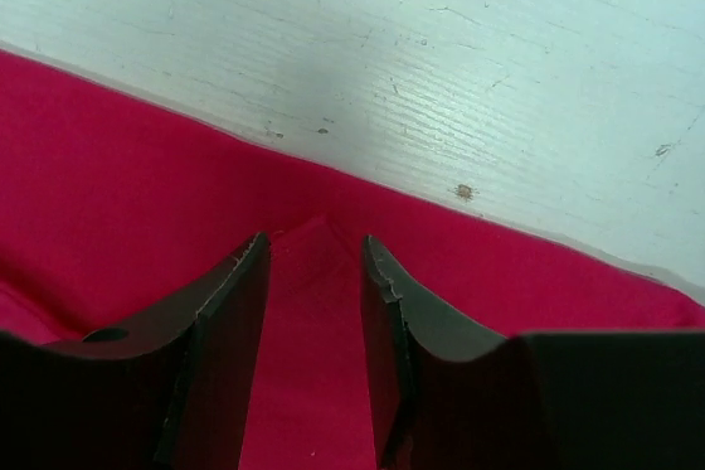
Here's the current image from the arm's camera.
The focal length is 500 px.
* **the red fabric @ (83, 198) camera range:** 172 mm
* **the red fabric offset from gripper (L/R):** left 82 mm
